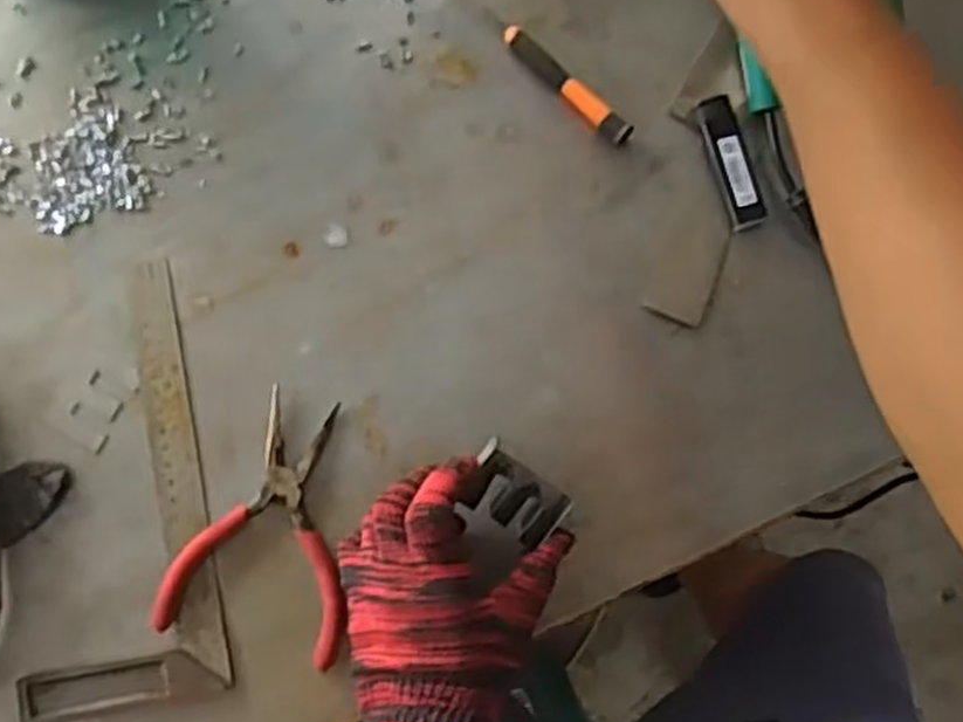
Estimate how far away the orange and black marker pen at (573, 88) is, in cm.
56.0
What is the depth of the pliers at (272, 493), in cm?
52.7
